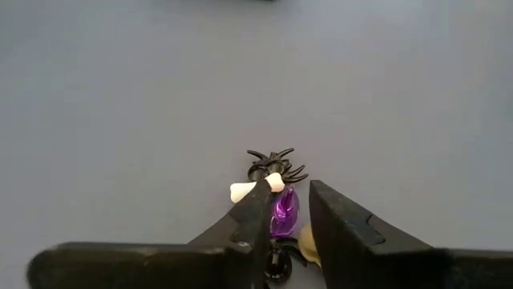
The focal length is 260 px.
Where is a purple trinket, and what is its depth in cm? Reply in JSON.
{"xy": [282, 218], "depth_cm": 10.9}
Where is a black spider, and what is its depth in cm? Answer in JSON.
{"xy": [272, 165], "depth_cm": 12.4}
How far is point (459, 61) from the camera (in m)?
0.207
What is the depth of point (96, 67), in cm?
17.2
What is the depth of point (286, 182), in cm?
12.3
